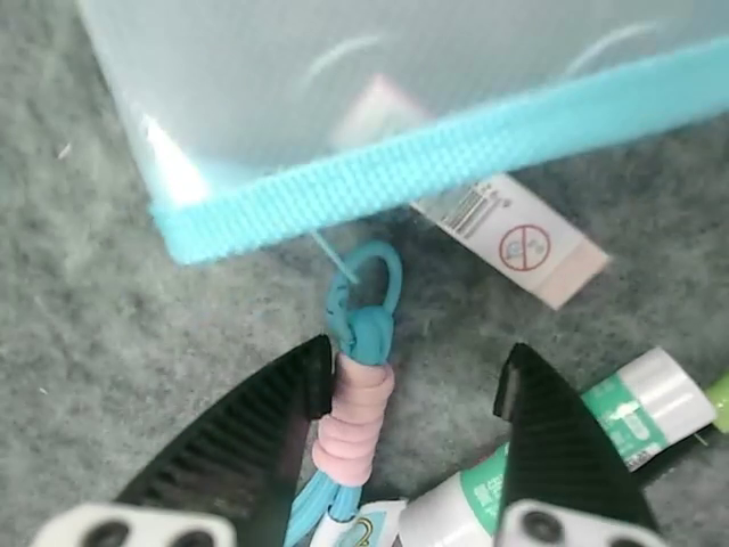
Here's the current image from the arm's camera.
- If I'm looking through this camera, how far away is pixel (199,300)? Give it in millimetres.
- From the viewpoint of this photo, pixel (199,300) is 125 mm away.
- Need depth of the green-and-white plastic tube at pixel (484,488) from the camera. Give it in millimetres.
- From where the picture was taken, the green-and-white plastic tube at pixel (484,488) is about 130 mm away.
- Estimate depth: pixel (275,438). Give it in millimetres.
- The depth of pixel (275,438) is 96 mm.
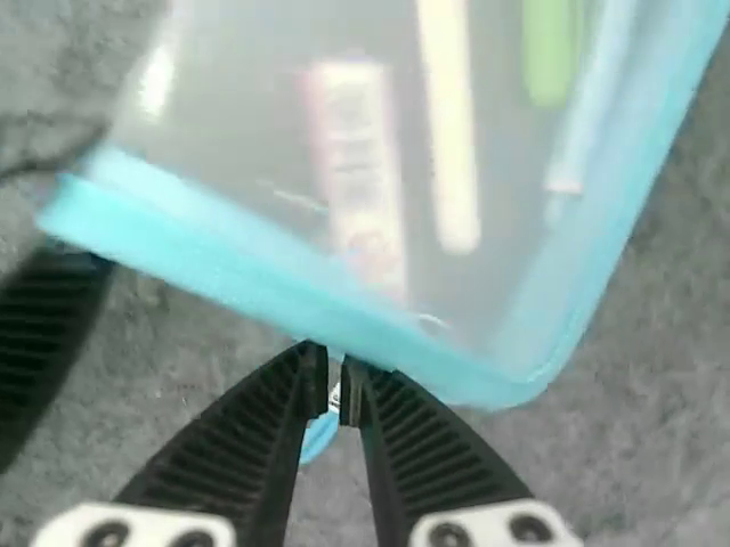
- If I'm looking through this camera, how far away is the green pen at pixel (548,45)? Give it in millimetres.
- From the viewpoint of this photo, the green pen at pixel (548,45) is 173 mm away.
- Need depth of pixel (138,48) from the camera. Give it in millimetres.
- From where the picture was taken, pixel (138,48) is about 175 mm away.
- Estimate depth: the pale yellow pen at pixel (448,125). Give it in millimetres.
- The depth of the pale yellow pen at pixel (448,125) is 178 mm.
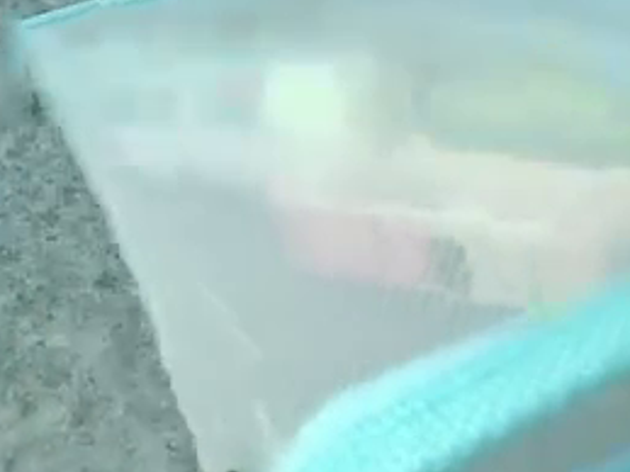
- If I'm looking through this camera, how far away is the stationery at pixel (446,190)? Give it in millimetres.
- From the viewpoint of this photo, the stationery at pixel (446,190) is 203 mm away.
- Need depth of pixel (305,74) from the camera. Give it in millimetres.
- From where the picture was taken, pixel (305,74) is about 237 mm away.
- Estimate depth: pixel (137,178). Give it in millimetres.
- The depth of pixel (137,178) is 229 mm.
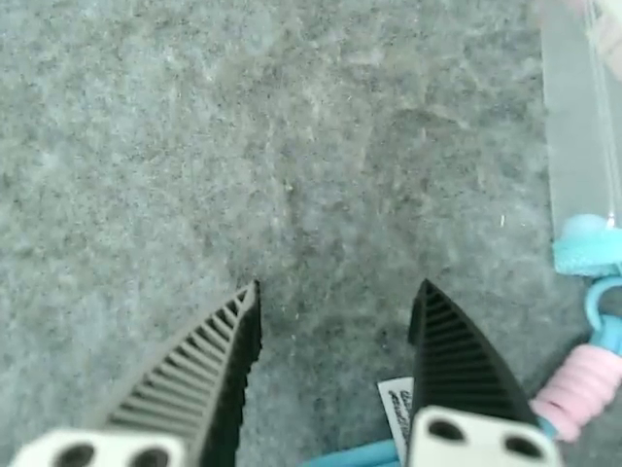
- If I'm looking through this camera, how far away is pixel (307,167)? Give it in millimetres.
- From the viewpoint of this photo, pixel (307,167) is 149 mm away.
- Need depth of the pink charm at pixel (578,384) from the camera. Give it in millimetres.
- From where the picture was taken, the pink charm at pixel (578,384) is about 129 mm away.
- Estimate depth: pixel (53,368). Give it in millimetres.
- The depth of pixel (53,368) is 142 mm.
